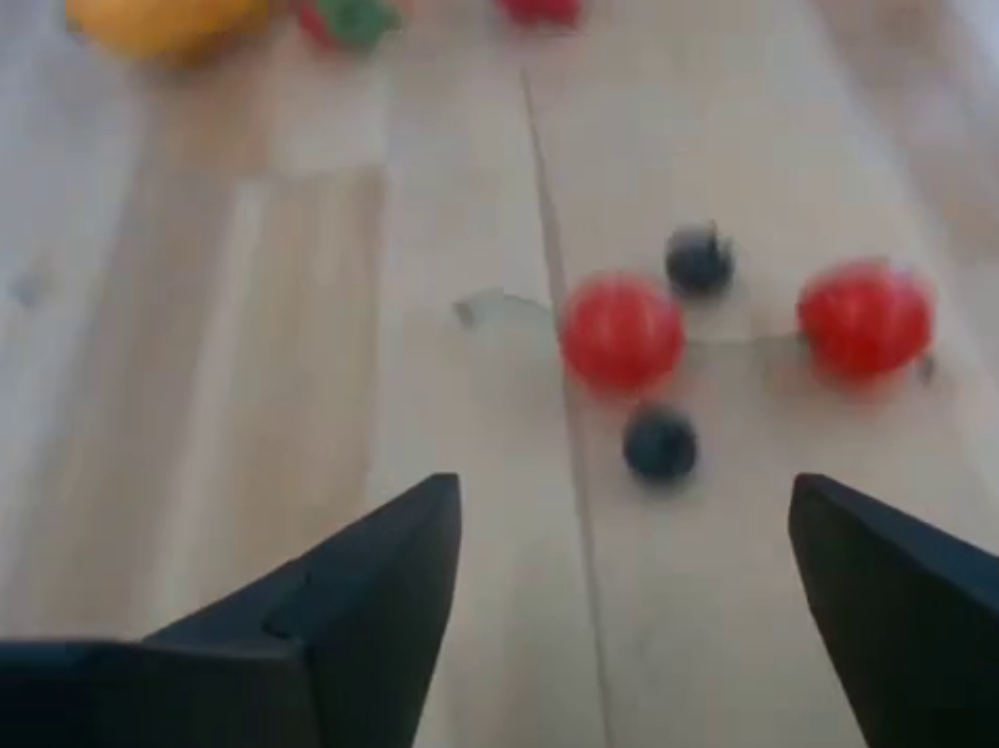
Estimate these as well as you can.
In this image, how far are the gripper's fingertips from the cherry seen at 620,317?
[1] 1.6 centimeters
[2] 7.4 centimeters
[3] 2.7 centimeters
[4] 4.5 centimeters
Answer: 4
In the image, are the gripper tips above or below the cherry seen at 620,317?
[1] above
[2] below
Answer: 2
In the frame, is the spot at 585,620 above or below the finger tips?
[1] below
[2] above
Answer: 1
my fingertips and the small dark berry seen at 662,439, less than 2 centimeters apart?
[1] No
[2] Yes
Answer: 1
